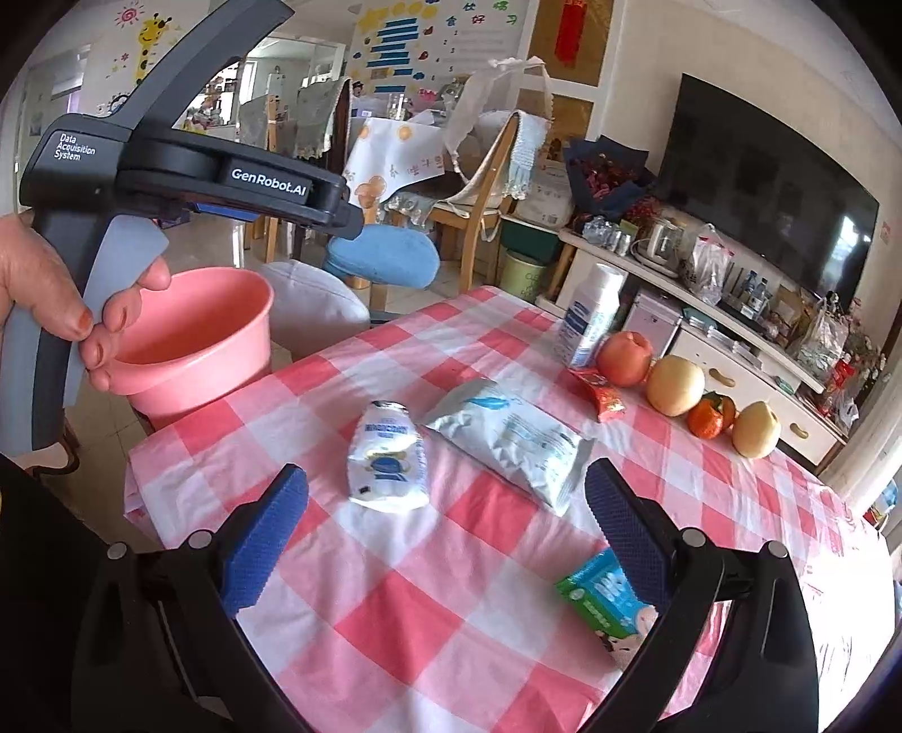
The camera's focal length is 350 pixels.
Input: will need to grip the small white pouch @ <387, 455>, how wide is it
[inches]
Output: 2.3
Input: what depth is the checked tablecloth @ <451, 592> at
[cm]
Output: 18.4
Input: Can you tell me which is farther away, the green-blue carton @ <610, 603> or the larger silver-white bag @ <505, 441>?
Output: larger silver-white bag
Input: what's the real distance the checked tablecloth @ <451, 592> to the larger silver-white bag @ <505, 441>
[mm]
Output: 130
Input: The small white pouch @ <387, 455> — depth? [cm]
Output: 24.8
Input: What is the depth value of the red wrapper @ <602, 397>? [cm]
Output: 35.9
